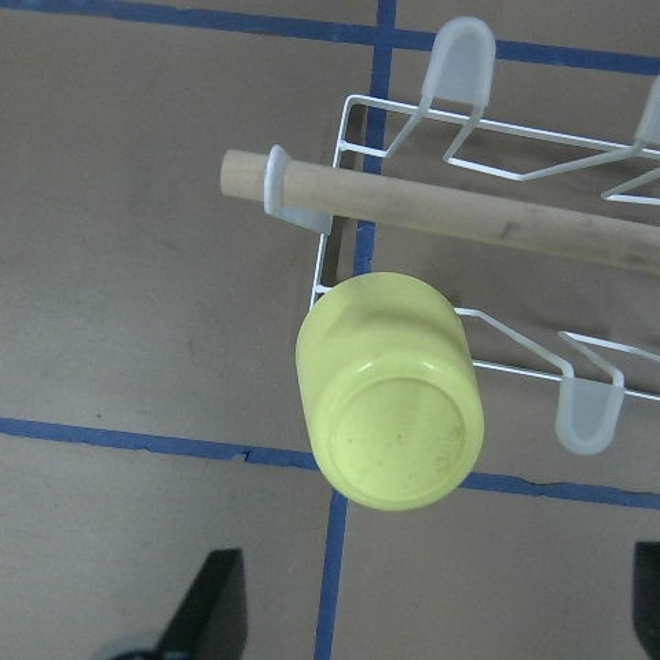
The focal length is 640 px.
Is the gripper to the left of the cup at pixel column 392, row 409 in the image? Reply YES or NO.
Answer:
NO
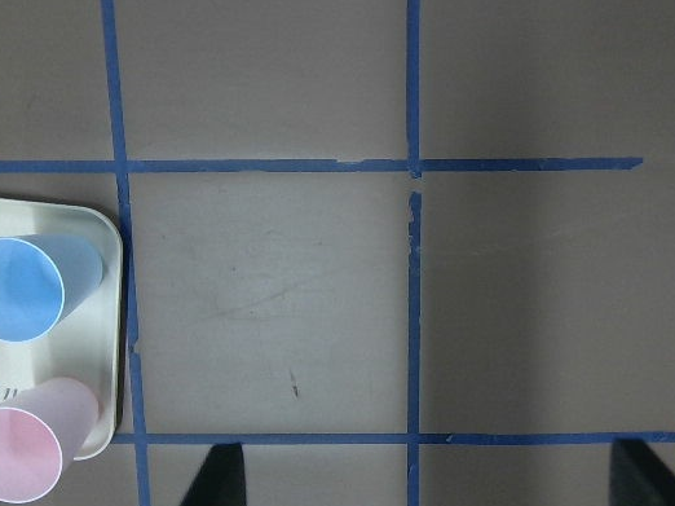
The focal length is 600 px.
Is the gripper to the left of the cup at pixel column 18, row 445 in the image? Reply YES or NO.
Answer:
NO
